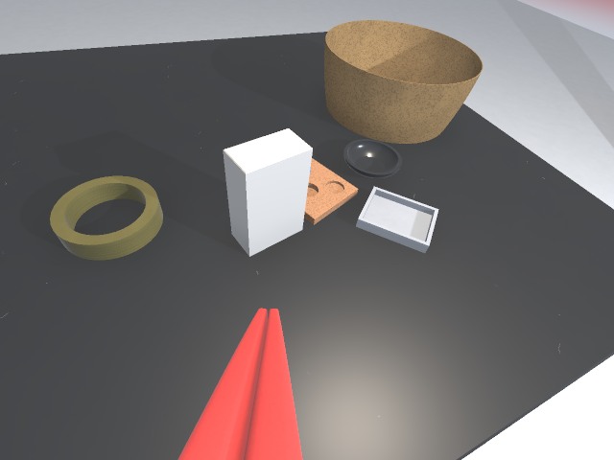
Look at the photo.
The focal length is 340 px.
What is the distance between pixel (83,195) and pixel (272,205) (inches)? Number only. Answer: 8.3
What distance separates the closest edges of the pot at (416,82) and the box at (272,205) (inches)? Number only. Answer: 7.7
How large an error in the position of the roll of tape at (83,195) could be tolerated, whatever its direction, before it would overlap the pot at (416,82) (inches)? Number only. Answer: 11.7
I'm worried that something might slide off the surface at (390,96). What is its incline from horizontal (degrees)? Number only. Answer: 85
